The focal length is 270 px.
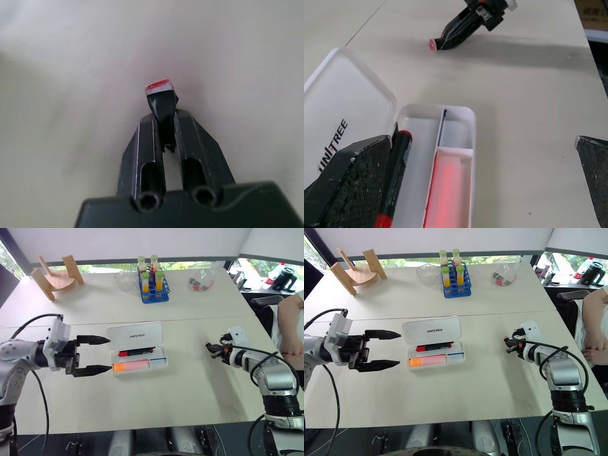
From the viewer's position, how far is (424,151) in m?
0.278

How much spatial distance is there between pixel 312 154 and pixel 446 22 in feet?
1.194

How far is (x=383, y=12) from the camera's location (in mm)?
523

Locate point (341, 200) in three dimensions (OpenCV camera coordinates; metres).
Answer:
(-0.027, 0.021, 0.064)

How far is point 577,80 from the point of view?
38.1 cm

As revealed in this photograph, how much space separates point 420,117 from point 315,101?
0.121m

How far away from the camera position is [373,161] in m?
0.084

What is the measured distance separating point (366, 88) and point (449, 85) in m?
0.119

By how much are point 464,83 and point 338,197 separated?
1.015 ft

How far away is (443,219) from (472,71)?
22.8 cm

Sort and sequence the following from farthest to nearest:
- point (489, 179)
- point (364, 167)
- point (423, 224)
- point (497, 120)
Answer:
point (497, 120), point (489, 179), point (423, 224), point (364, 167)

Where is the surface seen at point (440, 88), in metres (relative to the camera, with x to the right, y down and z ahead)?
(-0.019, -0.033, 0.354)

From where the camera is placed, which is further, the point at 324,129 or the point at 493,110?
the point at 493,110

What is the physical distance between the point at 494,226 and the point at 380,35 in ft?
1.175

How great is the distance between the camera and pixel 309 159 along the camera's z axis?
19.4cm

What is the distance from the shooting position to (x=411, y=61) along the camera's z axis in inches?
15.63

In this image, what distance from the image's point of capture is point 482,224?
8.88 inches

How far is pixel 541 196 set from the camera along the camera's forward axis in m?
0.244

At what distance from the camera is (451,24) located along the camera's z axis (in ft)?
1.341

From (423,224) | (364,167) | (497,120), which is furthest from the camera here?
(497,120)

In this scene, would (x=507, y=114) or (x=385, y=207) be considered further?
(x=507, y=114)

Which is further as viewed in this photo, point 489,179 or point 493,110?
point 493,110

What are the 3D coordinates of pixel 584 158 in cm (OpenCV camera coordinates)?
(4.6, 1.6, 9.5)
